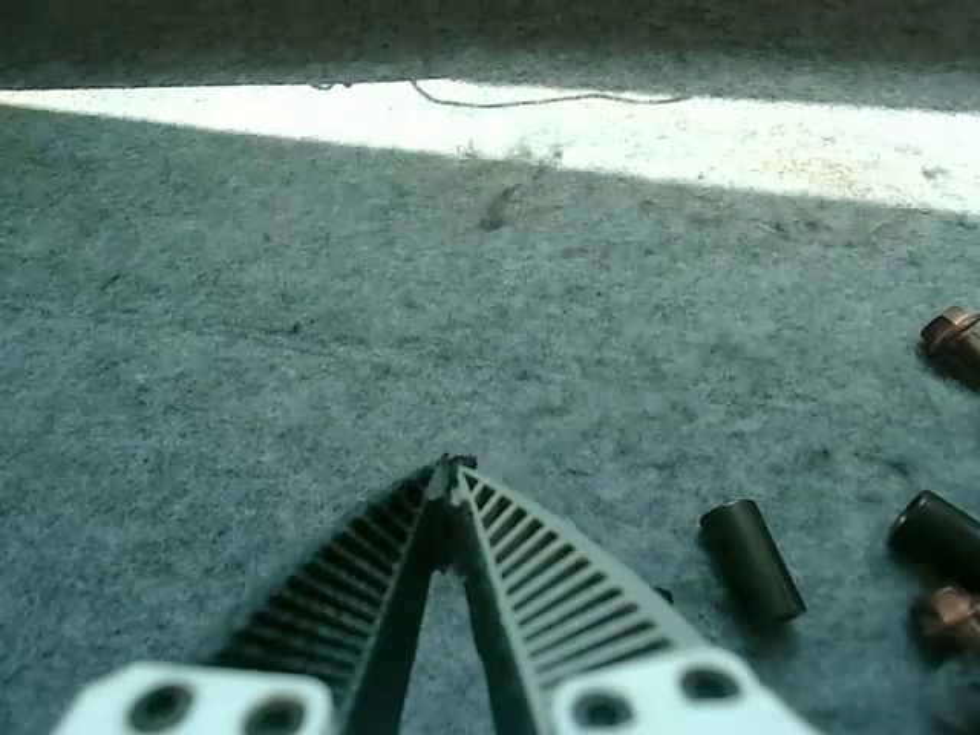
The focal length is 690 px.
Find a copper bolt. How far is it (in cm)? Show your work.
Location: (951, 613)
Edge pixels: (949, 587), (949, 639)
Apparent span = 639 - 587 = 52 px
Actual span: about 1.4 cm
Distance from the camera = focal length * actual span / apparent span = 690 * 1.4 / 52 = 18.6 cm
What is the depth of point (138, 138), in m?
0.345
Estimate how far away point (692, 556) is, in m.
0.214
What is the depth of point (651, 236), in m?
0.286
